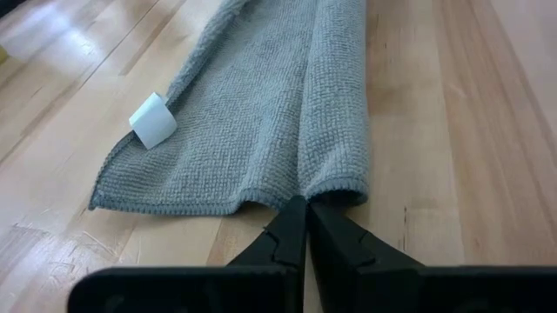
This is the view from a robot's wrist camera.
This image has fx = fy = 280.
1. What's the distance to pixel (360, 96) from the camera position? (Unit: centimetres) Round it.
13 cm
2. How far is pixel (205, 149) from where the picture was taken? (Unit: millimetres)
152 mm
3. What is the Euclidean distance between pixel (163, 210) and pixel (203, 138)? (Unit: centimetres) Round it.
4 cm
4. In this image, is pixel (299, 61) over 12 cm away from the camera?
yes
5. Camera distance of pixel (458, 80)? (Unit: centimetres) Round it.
14 cm
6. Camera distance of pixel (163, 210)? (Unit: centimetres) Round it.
14 cm
